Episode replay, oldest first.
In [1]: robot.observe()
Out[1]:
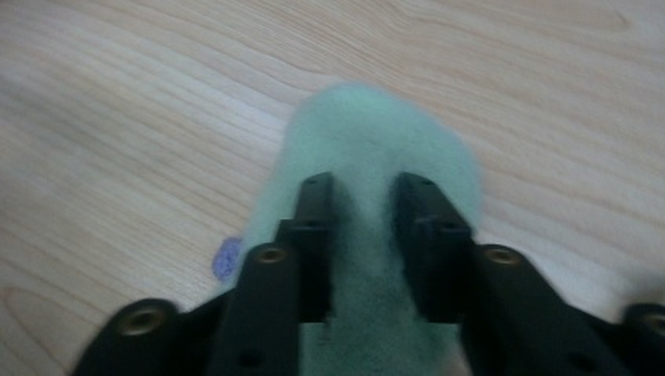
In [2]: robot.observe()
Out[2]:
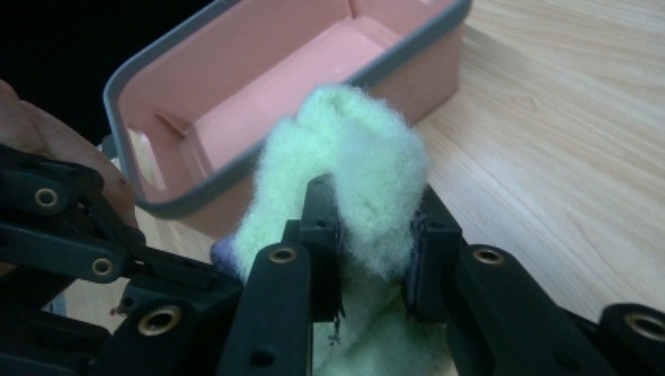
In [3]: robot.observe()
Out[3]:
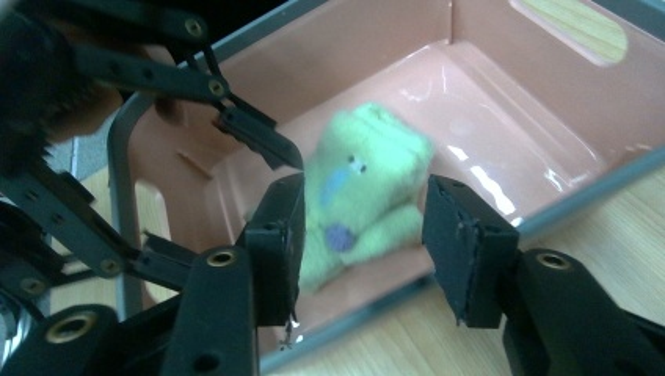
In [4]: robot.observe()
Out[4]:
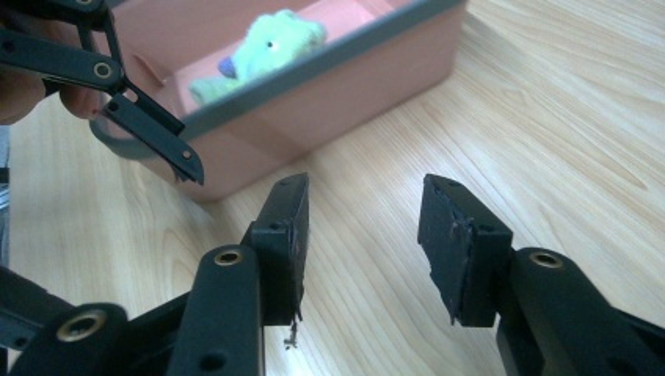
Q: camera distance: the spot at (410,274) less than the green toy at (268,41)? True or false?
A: true
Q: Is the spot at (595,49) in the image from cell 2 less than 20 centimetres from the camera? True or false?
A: false
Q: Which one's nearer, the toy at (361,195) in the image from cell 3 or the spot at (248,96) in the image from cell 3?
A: the toy at (361,195) in the image from cell 3
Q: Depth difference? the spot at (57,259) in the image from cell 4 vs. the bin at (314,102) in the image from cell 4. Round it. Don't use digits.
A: four centimetres
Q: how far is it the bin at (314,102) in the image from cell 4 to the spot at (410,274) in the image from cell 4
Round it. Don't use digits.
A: thirteen centimetres
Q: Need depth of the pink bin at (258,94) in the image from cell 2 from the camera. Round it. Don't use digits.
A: thirty-six centimetres
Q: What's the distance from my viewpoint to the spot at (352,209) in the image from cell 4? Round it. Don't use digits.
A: twenty-four centimetres
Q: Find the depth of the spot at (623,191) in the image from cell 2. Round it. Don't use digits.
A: twenty-one centimetres
